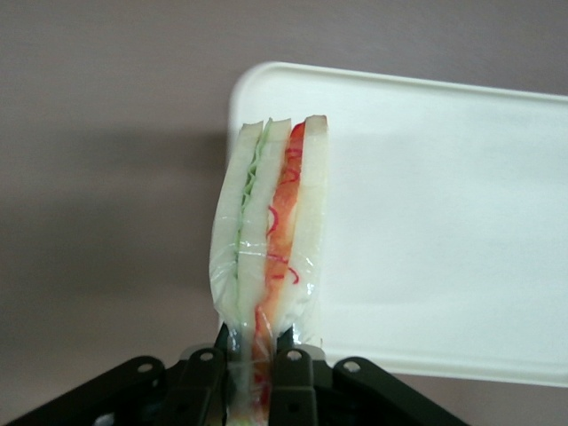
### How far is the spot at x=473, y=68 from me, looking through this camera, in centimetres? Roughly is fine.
About 26 cm

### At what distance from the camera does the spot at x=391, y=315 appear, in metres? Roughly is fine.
About 0.33 m

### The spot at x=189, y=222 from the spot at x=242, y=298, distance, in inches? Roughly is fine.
About 7 in

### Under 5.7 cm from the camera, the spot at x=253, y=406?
No

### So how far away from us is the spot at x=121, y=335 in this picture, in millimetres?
About 340 mm

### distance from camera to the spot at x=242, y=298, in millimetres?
About 131 mm

